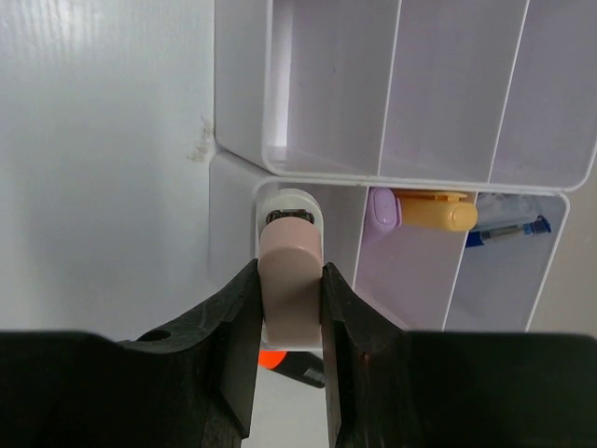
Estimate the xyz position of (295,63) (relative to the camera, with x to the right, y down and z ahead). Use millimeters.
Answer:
(-7, -94, 216)

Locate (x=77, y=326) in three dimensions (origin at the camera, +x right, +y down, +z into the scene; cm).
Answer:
(-13.4, 6.1, 21.2)

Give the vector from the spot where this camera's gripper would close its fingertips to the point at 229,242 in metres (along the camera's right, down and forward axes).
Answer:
(-0.037, -0.008, 0.054)

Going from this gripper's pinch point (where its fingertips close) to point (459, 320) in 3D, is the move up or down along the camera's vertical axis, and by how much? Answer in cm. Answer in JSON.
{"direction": "down", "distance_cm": 4.3}

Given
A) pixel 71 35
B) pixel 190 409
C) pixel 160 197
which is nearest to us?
pixel 190 409

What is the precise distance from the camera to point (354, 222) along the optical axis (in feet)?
0.583

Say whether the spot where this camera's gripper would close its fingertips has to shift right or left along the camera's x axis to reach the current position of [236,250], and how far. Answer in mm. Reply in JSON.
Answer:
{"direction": "left", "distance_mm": 31}

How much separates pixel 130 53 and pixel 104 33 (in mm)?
13

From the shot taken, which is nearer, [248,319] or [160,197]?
[248,319]

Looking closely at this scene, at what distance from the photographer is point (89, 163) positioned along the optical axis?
0.616 feet

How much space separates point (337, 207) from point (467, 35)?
0.340 feet

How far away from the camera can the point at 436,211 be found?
0.561 ft

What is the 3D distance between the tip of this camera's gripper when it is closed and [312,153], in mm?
84

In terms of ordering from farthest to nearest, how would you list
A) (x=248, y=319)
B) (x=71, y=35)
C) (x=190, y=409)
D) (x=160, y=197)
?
(x=160, y=197) → (x=71, y=35) → (x=248, y=319) → (x=190, y=409)

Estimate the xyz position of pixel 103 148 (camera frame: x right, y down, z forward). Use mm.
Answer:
(-106, -38, 189)

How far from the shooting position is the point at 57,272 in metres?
0.197

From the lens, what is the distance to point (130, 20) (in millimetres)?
176

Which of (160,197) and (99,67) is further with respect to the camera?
(160,197)

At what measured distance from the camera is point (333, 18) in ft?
0.597

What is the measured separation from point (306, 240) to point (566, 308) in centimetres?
39.6

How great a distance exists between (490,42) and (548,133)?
0.061 m

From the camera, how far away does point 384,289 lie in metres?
0.235

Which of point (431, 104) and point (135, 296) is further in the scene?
point (135, 296)

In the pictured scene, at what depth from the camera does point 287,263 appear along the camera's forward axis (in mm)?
121

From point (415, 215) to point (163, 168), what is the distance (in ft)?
0.460

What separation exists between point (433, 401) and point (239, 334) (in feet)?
0.224

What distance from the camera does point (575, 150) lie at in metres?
0.180
